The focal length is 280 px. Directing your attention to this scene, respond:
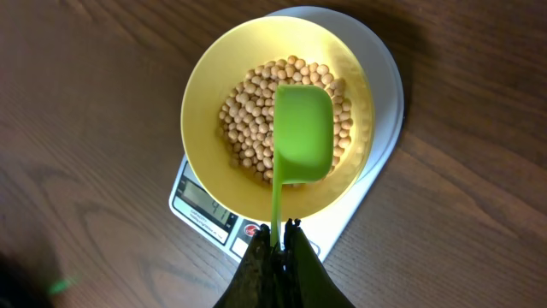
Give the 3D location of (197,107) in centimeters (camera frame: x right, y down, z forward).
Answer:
(-4.9, -3.0, 18.5)

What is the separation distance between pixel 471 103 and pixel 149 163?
0.295 meters

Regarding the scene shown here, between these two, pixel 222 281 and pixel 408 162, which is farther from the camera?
pixel 222 281

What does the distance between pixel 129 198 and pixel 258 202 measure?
199 mm

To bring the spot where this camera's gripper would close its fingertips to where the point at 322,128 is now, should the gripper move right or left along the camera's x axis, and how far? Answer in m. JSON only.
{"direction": "right", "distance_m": 0.020}

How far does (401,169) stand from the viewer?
0.213 metres

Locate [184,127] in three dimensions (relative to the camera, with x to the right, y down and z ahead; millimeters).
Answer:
(-56, -16, 179)

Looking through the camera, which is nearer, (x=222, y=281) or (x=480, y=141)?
(x=480, y=141)

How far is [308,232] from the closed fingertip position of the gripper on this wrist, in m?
0.129

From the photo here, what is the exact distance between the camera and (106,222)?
1.062 ft

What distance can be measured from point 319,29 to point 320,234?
0.146 meters

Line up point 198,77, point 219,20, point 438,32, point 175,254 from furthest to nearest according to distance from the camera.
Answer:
point 175,254
point 219,20
point 438,32
point 198,77

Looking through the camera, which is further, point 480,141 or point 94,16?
point 94,16

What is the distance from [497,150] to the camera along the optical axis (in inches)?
7.54

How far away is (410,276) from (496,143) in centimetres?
11.6

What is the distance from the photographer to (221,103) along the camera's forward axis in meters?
0.201

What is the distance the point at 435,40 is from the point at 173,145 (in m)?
0.247

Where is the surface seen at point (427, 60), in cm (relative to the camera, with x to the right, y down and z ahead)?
(11.6, -6.8, 20.3)

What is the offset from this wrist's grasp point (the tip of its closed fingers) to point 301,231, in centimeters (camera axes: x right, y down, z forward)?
(0.9, -1.1, -1.0)

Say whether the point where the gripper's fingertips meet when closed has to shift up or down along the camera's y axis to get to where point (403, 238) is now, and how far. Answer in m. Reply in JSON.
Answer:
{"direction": "down", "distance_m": 0.032}

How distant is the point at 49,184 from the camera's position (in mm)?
354

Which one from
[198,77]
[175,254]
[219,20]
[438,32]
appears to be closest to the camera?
[198,77]

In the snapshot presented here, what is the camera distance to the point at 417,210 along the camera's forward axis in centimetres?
21.1

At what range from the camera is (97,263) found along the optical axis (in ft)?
1.092

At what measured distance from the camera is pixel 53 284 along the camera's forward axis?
364 mm

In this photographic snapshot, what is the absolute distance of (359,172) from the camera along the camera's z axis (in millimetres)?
142

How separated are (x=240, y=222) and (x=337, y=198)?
11.8 centimetres
